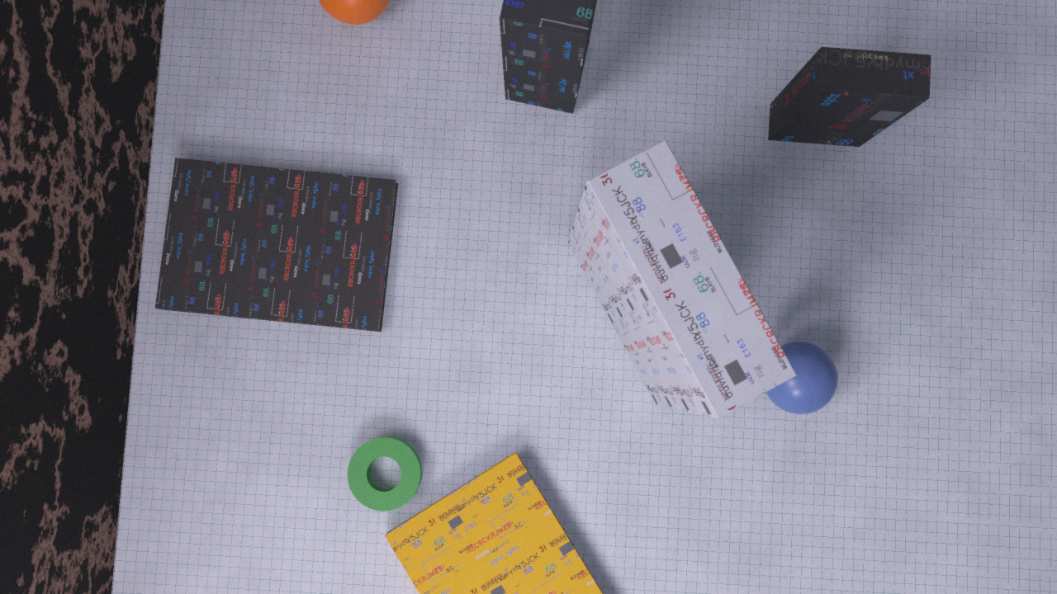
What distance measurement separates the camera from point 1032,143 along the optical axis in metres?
0.94

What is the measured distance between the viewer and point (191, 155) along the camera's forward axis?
0.93 m

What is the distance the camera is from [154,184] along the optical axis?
93.0 cm

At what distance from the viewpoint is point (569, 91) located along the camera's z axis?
2.850 feet

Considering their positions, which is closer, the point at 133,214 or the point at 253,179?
the point at 253,179

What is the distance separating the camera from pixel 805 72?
0.82 meters

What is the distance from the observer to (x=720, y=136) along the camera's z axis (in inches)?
36.80

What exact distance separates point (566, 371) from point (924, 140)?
41.4cm

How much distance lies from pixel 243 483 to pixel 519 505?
0.859 ft

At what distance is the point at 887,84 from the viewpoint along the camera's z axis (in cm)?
77.1

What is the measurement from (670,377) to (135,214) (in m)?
0.85

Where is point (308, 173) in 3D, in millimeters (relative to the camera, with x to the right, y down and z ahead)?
(-209, -117, 913)

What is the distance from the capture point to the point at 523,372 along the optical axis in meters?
0.92

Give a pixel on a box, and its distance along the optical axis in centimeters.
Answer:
[674,289], 62.4 centimeters

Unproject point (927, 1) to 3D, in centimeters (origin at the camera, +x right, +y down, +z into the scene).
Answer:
(39.2, -29.1, 94.7)

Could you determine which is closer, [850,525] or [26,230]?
[850,525]

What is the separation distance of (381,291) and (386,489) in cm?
18.6

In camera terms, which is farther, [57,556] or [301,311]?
[57,556]
